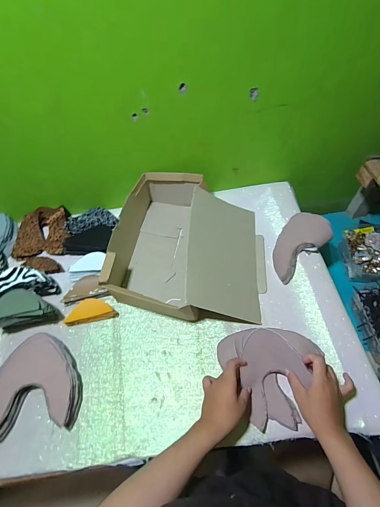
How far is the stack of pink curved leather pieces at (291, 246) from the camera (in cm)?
67.8
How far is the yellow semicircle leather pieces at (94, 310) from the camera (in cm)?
63.7
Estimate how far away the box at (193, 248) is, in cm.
68.0
